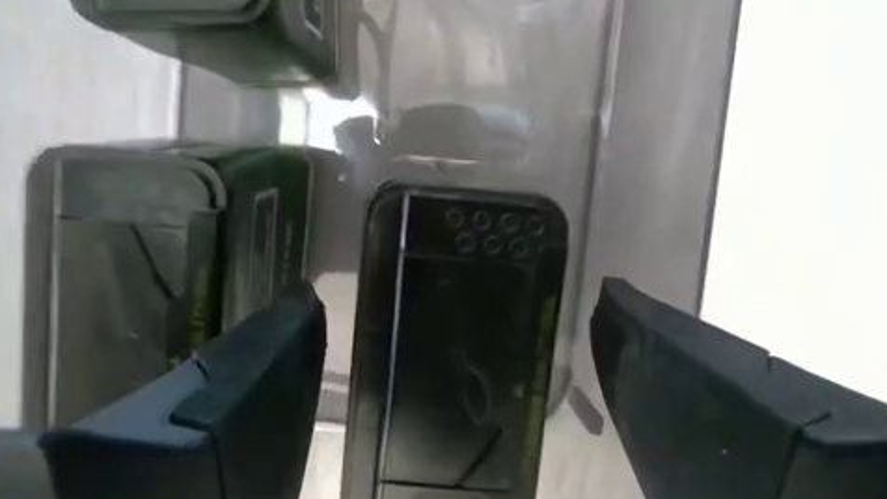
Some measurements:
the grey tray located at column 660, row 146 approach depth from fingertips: 66 mm
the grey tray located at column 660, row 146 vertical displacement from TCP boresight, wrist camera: 14 mm up
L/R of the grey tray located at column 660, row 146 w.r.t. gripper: Right
